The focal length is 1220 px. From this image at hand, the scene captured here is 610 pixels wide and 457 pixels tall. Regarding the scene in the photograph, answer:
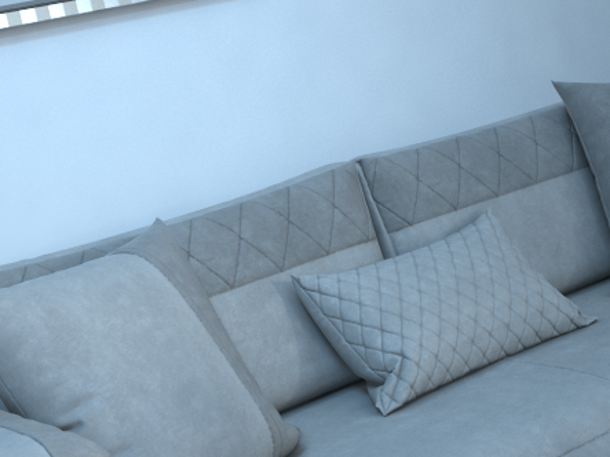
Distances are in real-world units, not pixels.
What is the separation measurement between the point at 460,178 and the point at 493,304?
40 cm

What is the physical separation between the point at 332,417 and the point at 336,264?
0.34 m

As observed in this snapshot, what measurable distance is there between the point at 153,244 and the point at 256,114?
1079mm

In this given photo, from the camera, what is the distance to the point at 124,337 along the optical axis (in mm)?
1901

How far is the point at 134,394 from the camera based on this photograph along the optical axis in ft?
6.09

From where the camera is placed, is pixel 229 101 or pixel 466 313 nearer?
pixel 466 313

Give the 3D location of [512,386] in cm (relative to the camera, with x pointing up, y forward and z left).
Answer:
(-28, 222, -37)

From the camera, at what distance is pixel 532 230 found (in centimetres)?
273

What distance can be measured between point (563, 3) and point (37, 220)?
185cm

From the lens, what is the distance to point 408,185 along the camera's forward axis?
8.62 ft

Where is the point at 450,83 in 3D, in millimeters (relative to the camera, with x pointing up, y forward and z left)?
(418, 3523, -419)

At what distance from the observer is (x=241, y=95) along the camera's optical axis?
3.13 m

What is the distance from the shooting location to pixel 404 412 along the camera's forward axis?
221cm

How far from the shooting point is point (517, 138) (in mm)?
2810

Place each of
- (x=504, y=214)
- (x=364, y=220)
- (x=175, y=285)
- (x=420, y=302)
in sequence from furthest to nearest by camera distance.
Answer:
(x=504, y=214) > (x=364, y=220) > (x=420, y=302) > (x=175, y=285)

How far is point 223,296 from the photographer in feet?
7.59

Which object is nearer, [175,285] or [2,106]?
[175,285]

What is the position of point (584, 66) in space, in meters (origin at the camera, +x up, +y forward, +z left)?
(0.50, 3.82, -0.87)

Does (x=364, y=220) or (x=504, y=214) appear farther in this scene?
(x=504, y=214)

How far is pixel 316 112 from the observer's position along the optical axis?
3258mm

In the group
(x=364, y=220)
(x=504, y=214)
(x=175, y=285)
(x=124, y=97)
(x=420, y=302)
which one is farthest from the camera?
(x=124, y=97)

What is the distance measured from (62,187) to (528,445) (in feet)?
4.36

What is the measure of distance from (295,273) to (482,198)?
20.7 inches
